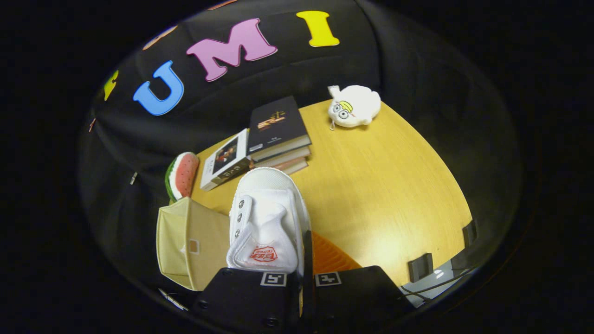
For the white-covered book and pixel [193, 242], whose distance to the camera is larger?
The white-covered book
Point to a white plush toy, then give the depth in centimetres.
[353, 106], 41 cm
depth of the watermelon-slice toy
52 cm
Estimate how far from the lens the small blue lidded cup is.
Can't see any small blue lidded cup
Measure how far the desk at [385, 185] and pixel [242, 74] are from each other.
76 cm
